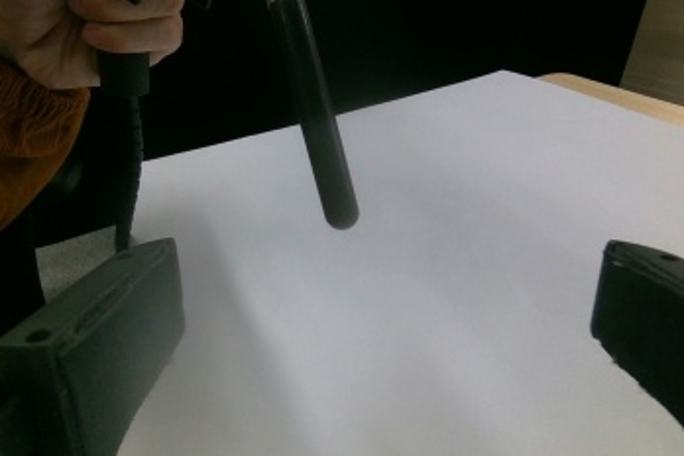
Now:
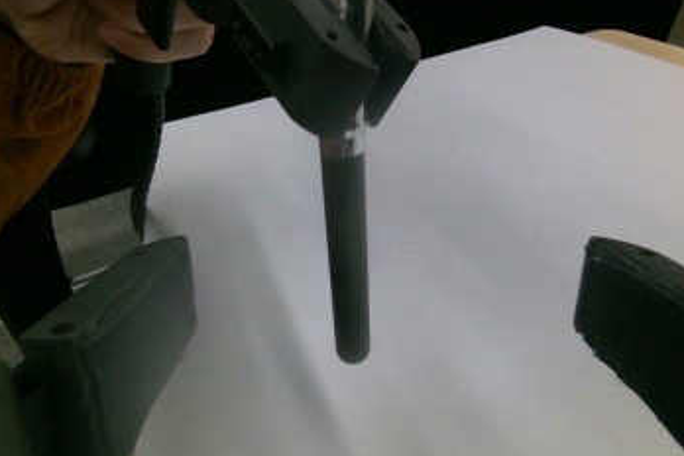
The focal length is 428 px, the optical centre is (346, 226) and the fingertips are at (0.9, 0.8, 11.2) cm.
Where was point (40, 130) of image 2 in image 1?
[32, 151]
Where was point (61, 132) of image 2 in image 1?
[50, 155]
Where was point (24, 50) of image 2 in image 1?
[25, 80]
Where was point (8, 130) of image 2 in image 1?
[6, 149]
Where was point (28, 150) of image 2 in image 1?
[20, 170]
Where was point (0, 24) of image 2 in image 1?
[6, 58]
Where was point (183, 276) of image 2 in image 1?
[170, 279]
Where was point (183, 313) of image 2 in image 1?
[170, 317]
